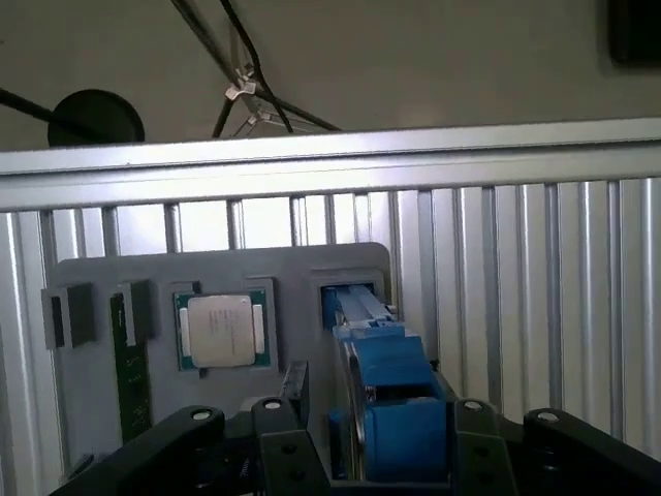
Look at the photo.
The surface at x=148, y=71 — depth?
Roughly 106.8 cm.
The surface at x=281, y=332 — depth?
Roughly 24.8 cm.
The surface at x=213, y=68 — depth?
Roughly 106.5 cm.
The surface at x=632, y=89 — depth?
Roughly 106.6 cm.
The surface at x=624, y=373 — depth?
Roughly 26.0 cm.
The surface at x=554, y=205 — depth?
Roughly 25.6 cm.
